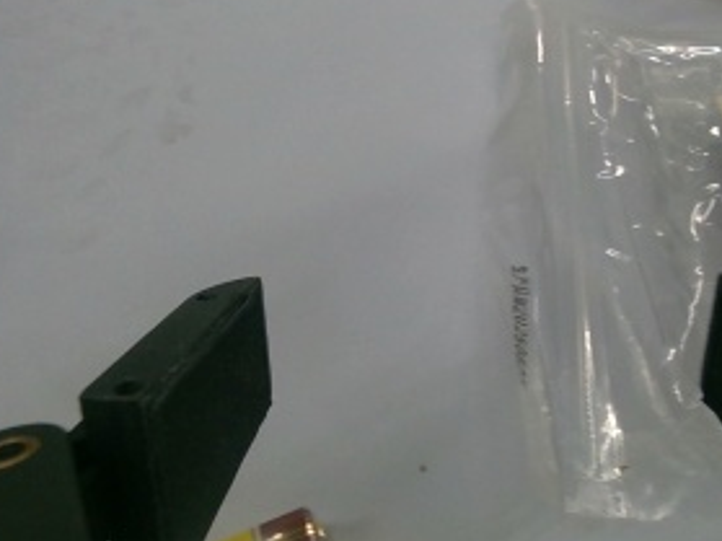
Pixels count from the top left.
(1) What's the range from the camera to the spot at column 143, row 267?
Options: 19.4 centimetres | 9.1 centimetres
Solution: 19.4 centimetres
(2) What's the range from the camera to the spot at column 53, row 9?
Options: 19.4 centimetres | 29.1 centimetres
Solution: 29.1 centimetres
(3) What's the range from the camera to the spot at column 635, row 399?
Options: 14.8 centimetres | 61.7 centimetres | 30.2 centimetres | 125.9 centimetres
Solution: 14.8 centimetres
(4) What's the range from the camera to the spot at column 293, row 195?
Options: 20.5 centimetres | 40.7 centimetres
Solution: 20.5 centimetres
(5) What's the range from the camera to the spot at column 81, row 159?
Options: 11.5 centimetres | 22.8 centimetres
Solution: 22.8 centimetres
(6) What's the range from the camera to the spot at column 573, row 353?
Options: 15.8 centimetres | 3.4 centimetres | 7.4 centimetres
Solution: 15.8 centimetres
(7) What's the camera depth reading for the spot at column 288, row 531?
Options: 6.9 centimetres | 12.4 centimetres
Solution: 12.4 centimetres
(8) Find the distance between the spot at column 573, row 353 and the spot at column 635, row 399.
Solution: 2.1 centimetres
